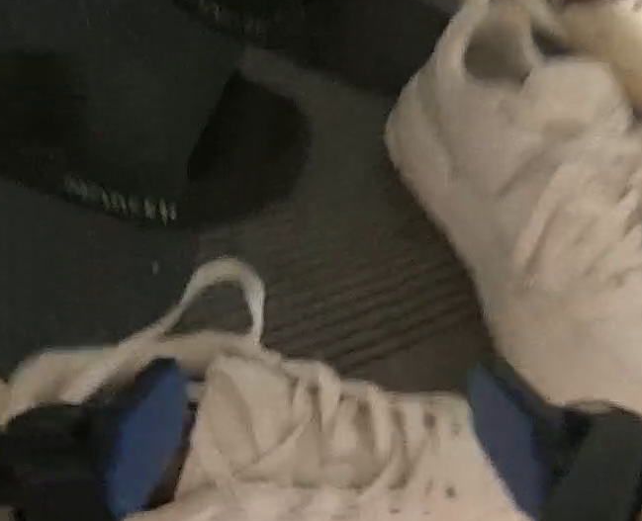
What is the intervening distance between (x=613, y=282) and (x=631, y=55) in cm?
24.2

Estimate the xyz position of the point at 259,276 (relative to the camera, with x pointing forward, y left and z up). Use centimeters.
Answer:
(43.7, 3.6, -0.9)

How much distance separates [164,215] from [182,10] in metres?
0.210

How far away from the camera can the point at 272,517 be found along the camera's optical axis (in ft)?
0.919

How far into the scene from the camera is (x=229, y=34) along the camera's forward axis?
0.549 meters

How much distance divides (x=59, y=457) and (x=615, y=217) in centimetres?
32.6

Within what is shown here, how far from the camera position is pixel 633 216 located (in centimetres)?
36.2

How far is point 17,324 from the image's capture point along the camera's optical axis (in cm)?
41.0

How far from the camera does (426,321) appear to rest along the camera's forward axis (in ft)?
1.394

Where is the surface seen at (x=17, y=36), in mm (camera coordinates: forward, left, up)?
(545, 248, 178)

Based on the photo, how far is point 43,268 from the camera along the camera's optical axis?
1.416 feet

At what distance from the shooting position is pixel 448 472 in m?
0.310

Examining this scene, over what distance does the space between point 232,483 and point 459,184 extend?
213mm

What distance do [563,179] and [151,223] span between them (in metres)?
0.247

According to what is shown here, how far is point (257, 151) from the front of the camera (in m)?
0.462

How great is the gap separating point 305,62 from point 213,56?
7.1cm

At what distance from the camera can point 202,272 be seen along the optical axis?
0.430 m

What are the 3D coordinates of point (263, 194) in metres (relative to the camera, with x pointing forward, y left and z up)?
(0.460, 0.036, 0.041)
